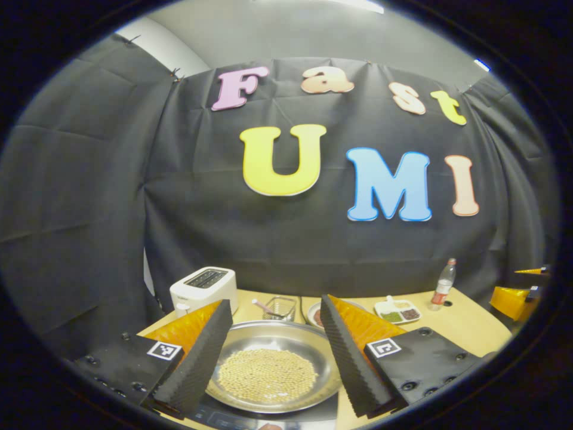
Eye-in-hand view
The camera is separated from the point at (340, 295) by 72 cm.
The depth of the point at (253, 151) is 75 cm.
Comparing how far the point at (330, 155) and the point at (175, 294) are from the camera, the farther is the point at (330, 155).
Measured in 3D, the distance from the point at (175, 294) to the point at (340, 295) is 63 cm.
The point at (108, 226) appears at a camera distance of 55 cm.
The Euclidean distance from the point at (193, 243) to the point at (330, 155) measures 74 cm.
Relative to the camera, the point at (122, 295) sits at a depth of 55 cm.
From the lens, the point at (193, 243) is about 78 cm away.
